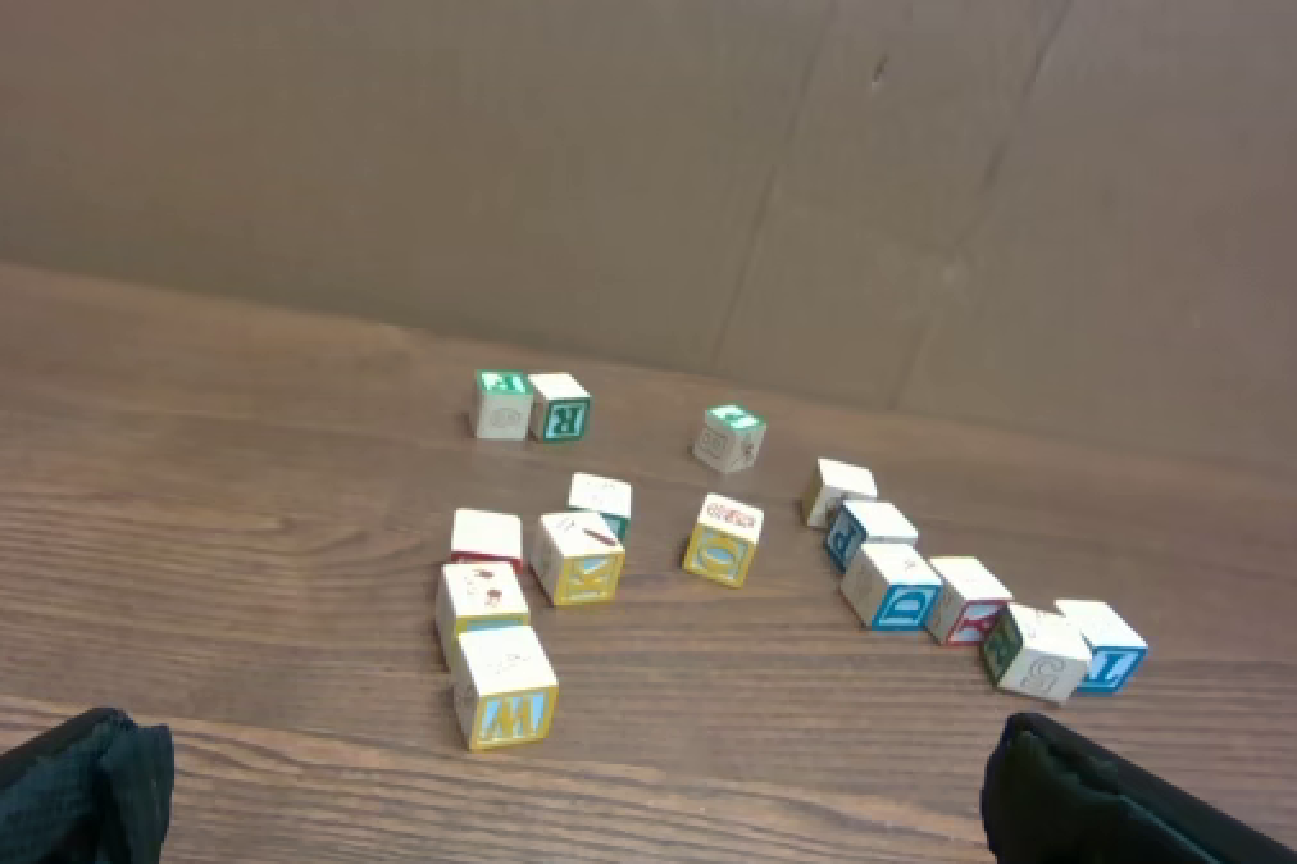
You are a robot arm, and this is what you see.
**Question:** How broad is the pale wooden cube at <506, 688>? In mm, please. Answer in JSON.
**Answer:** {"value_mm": 38}

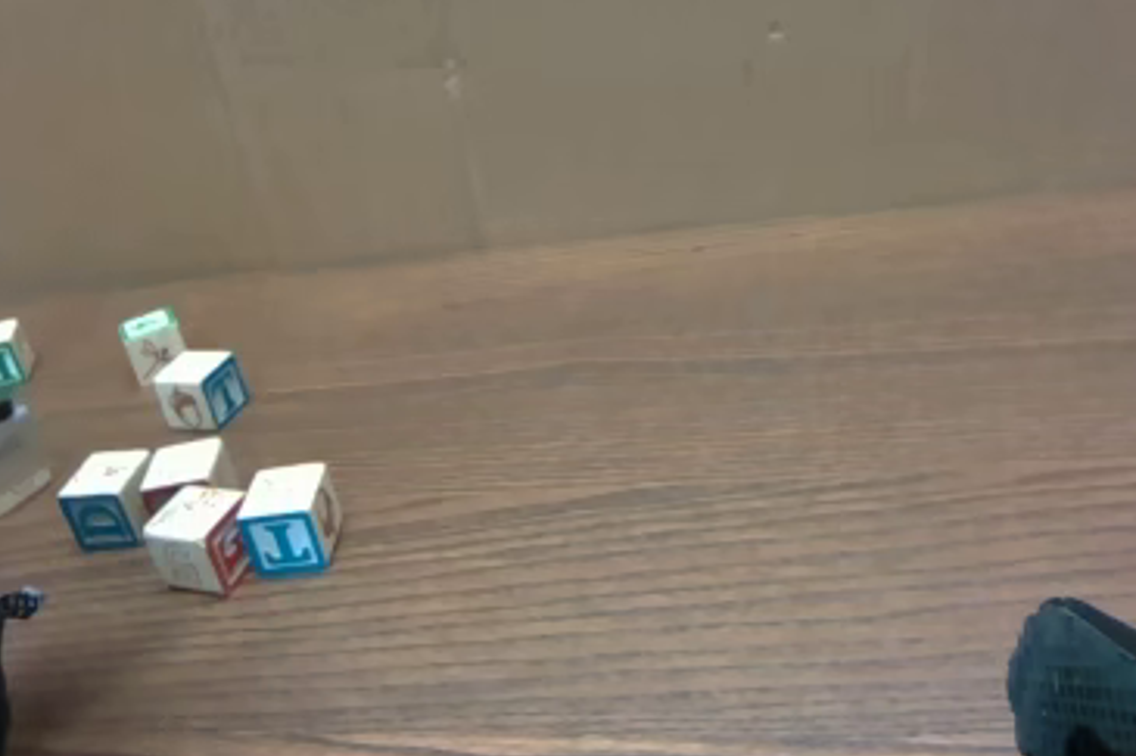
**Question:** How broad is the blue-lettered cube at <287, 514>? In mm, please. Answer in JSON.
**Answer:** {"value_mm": 38}

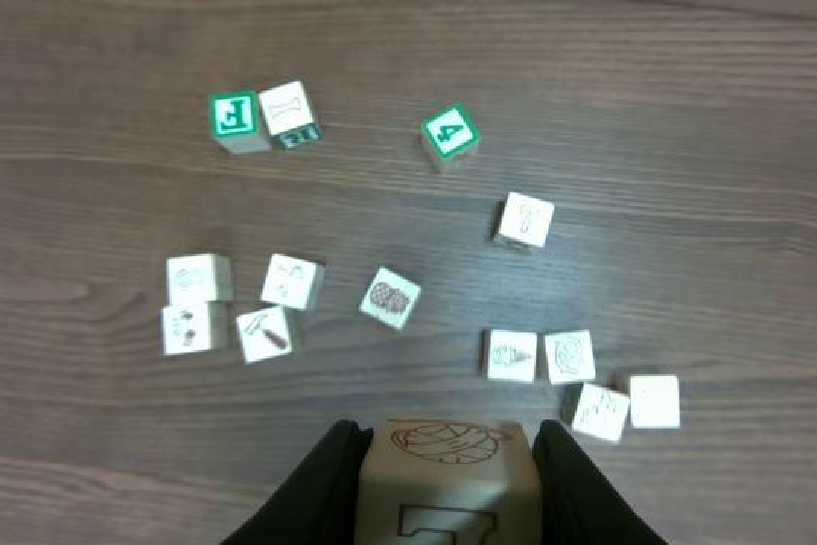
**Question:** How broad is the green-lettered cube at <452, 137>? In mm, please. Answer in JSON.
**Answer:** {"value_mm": 34}

